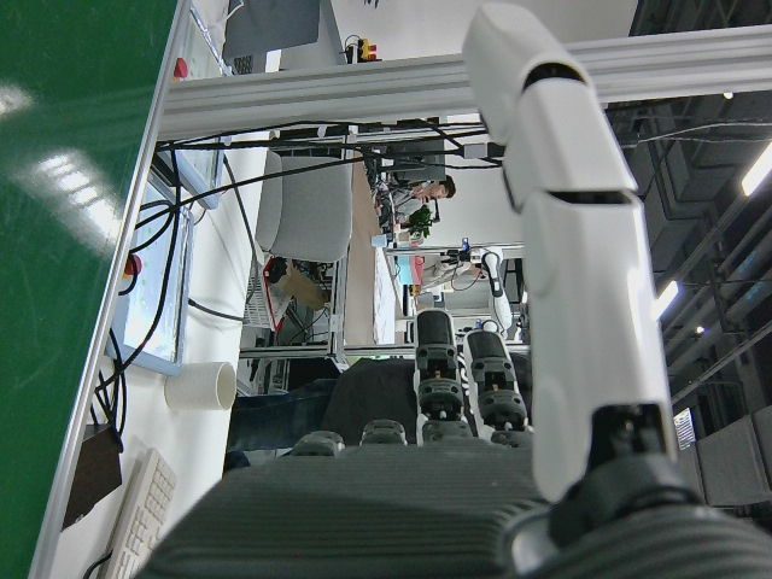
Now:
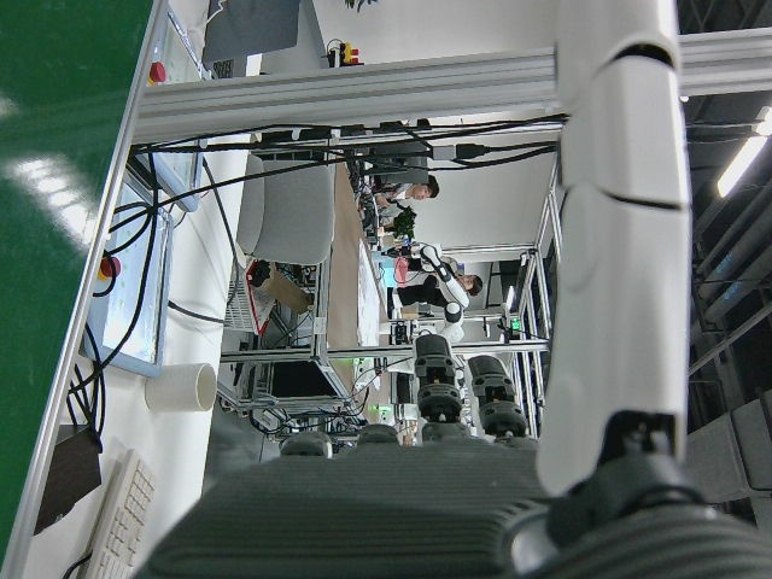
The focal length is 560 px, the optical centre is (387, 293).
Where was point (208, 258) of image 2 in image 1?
[227, 256]
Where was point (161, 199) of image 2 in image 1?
[182, 198]
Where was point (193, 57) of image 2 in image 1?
[214, 52]
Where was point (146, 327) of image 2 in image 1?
[166, 325]
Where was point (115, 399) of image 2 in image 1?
[135, 398]
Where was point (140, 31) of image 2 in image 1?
[165, 26]
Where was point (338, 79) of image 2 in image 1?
[364, 74]
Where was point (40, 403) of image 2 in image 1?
[65, 408]
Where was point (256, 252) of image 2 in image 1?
[273, 249]
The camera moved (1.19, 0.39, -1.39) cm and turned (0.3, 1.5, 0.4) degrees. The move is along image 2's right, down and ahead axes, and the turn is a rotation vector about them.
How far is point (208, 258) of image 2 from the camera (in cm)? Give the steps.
Same point in image 1: (227, 256)
Lens distortion: small
With the camera's turn undone = (227, 256) rotated by (-0.3, -1.5, -0.4) degrees = (211, 260)
Parallax in x = 211 - 208 = 3 px, too small to triangulate
Estimated depth ≈ 122.6 cm
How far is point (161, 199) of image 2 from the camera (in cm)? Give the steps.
Same point in image 1: (182, 198)
Lens distortion: small
With the camera's turn undone = (182, 198) rotated by (-0.3, -1.5, -0.4) degrees = (165, 202)
Parallax in x = 165 - 161 = 4 px, too small to triangulate
Estimated depth ≈ 98.6 cm
